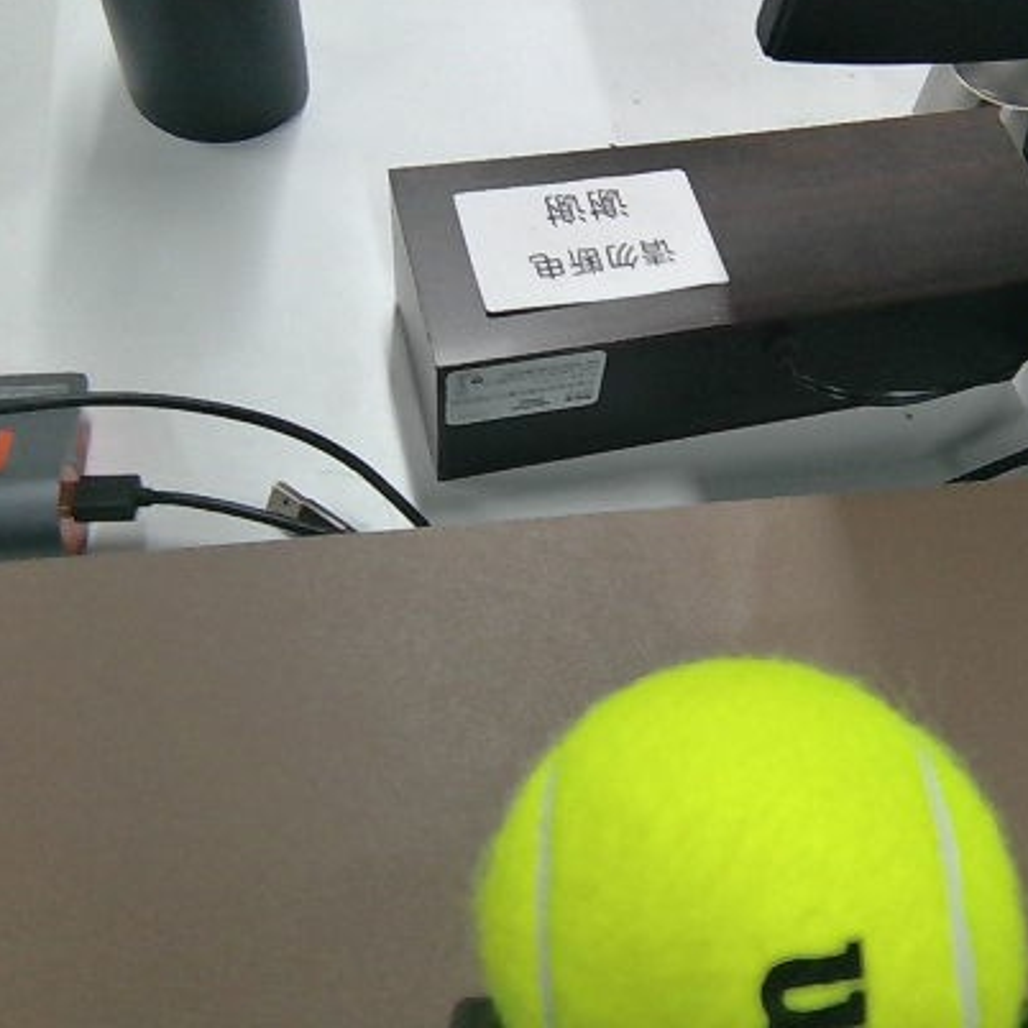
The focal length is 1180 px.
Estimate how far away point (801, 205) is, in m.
0.40
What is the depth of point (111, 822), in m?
0.27
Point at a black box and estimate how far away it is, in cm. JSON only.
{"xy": [901, 262], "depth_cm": 39.6}
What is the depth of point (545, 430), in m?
0.39
